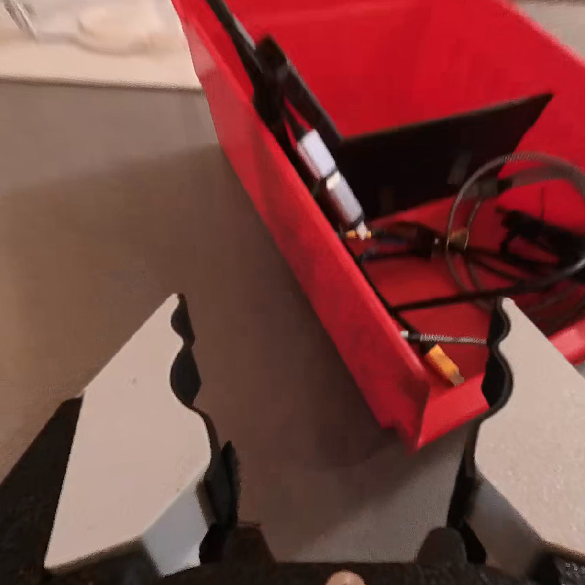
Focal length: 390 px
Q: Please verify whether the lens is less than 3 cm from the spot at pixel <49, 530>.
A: nope
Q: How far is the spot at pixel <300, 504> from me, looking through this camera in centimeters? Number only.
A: 18.8
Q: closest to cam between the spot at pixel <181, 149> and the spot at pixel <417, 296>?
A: spot at pixel <417, 296>
